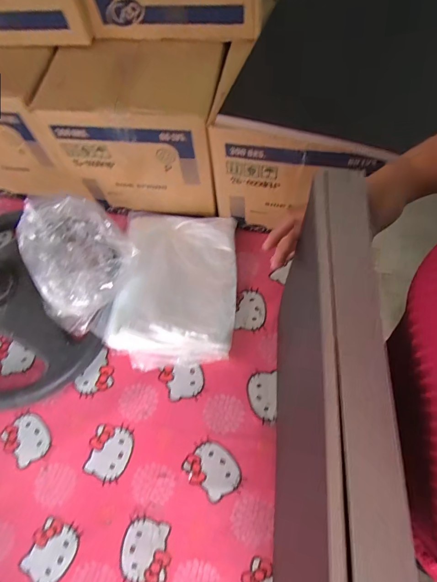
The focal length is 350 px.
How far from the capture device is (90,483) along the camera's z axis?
55.6 centimetres

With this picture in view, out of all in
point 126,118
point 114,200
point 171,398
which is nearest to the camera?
point 126,118

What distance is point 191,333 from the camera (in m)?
0.608

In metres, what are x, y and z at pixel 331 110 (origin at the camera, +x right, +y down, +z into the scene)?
(0.340, -0.544, 1.056)

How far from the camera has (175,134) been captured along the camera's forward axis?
1.777 ft

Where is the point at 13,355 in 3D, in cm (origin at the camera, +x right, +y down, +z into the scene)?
(-37.7, 11.8, 64.3)

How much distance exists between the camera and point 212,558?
511mm

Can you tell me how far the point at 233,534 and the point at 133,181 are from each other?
61.1cm

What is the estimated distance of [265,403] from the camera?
0.587 meters

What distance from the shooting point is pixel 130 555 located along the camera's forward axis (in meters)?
0.518

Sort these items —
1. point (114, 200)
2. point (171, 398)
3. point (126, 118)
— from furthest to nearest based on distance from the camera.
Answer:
1. point (114, 200)
2. point (171, 398)
3. point (126, 118)

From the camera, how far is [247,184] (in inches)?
23.42

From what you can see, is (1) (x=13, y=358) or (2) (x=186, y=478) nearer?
(2) (x=186, y=478)

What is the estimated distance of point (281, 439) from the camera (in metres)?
0.559

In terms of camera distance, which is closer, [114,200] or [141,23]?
[141,23]

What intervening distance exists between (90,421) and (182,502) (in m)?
0.202

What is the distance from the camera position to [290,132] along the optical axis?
46.9 cm

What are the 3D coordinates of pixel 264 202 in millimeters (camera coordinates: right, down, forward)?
(82, -159, 625)

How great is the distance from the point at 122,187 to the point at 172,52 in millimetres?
242

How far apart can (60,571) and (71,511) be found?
0.246 ft

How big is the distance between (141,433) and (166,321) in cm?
19.2

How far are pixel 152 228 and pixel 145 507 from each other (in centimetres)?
49.3

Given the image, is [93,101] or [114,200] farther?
[114,200]
